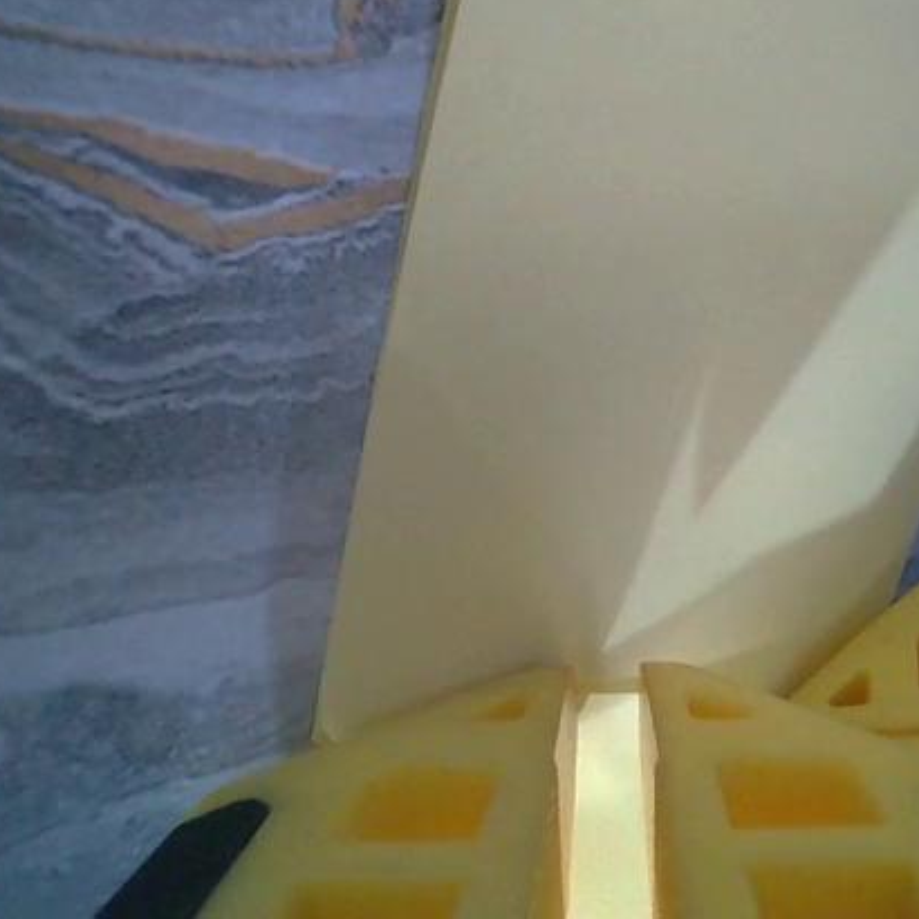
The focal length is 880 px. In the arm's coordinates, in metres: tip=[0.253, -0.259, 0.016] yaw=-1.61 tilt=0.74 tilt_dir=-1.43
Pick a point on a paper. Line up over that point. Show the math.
Paper: pixel (736, 247)
Where the gripper would land: (581, 698)
Error right in the picture: about 0.020 m
Error up in the picture: about 0.047 m
Picture right, in the arm's axes = (cos(yaw), sin(yaw)) = (cos(-1.61), sin(-1.61)) = (-0.039, -0.999)
Picture up, in the arm's axes = (-sin(yaw), cos(yaw)) = (0.999, -0.039)
Move = error right * picture right + error up * picture up = 0.020 * (-0.039, -0.999) + 0.047 * (0.999, -0.039) = (0.046, -0.022) m
Goal = tip + move = (0.253, -0.259) + (0.046, -0.022) = (0.299, -0.281) m
Distance to move = sqrt(0.046^2 + (-0.022)^2) = 0.051 m
Lined up already (within 0.02 m)? 0.051 >= 0.02, so no
